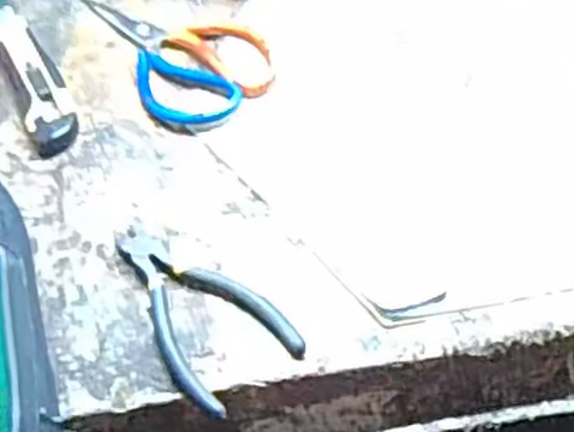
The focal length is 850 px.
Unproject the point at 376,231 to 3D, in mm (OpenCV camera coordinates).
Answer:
(60, 11, 567)

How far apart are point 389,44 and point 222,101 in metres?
0.135

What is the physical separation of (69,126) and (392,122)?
0.237 metres

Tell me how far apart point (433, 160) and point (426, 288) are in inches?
4.05

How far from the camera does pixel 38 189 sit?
61.0 cm

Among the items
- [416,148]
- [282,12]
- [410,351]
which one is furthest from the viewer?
[282,12]

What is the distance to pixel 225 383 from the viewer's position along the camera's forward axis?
1.689ft

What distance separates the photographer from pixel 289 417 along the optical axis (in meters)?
0.547

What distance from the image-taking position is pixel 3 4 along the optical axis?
718mm

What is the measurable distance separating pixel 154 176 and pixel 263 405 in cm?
18.4

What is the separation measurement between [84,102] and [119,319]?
19.1cm

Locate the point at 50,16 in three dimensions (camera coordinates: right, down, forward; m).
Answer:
(-0.196, -0.165, 0.714)

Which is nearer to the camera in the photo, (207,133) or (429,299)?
(429,299)

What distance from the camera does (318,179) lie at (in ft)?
1.954

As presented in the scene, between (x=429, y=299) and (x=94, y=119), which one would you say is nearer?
(x=429, y=299)

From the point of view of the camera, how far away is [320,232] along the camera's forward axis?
0.571m

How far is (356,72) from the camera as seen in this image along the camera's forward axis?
2.106 feet

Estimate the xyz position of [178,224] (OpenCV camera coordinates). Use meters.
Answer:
(-0.074, 0.006, 0.581)

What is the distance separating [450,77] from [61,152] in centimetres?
29.2

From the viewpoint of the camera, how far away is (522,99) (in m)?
0.615

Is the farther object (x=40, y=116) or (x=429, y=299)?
(x=40, y=116)

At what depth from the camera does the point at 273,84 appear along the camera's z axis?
0.646 metres

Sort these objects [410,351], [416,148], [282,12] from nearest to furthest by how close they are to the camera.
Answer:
1. [410,351]
2. [416,148]
3. [282,12]
